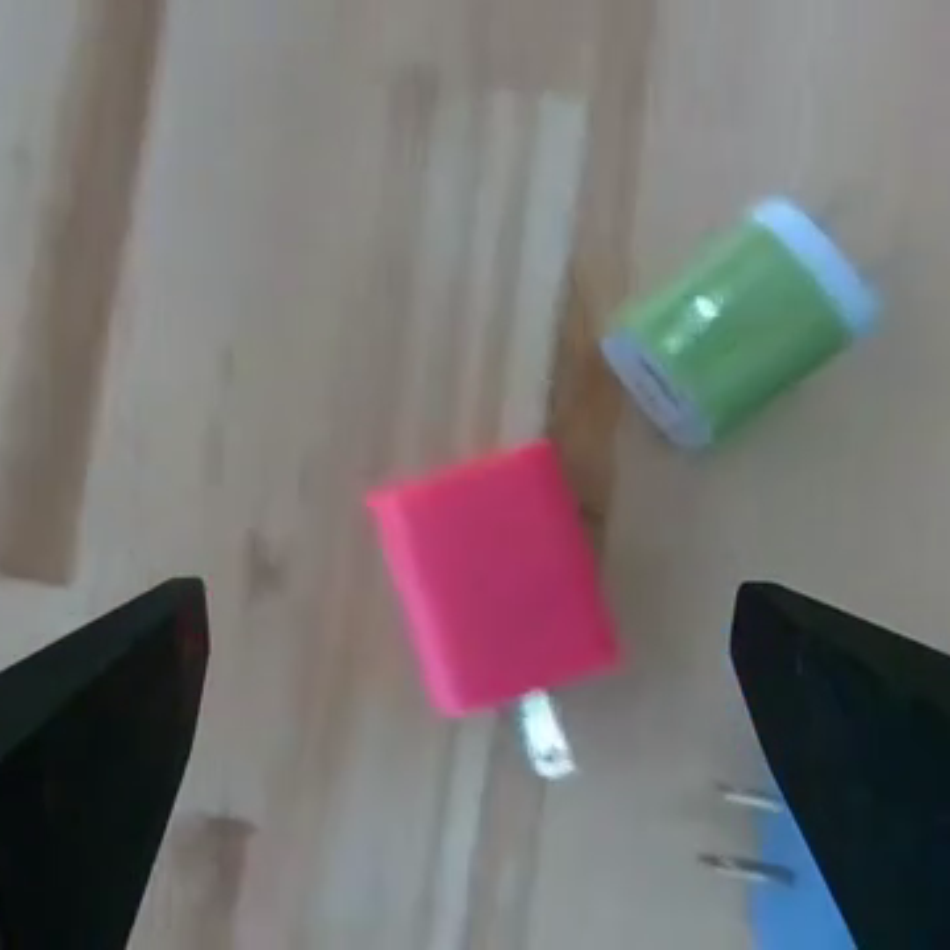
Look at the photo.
**Question:** If I'm facing the camera, should I look to my right or left of the green adapter at (x=732, y=323) to find the pink-red plug adapter at (x=492, y=573)?
1. right 2. left
**Answer:** 1. right

**Question:** Were the green adapter at (x=732, y=323) moved across to the gripper's other side, would it appear right of the gripper in the image?
1. yes 2. no
**Answer:** 2. no

